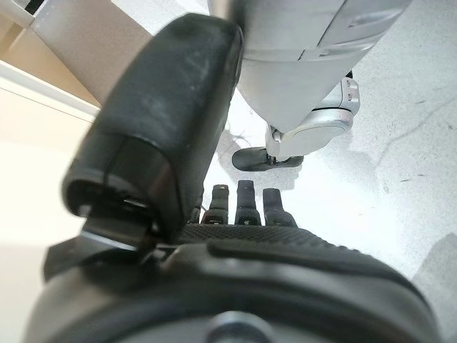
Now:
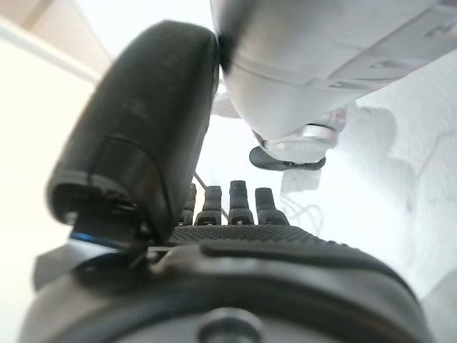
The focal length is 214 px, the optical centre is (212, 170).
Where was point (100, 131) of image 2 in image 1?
on the gripper
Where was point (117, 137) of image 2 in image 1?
on the gripper
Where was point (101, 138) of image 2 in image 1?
on the gripper
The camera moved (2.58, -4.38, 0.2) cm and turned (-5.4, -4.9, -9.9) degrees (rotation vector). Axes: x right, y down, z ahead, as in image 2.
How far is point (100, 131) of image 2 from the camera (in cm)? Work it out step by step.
In image 1: it moves with the camera, so can't triangulate
Depth ≈ 5.1 cm
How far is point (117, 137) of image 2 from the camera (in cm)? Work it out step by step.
In image 1: it moves with the camera, so can't triangulate
Depth ≈ 5.0 cm
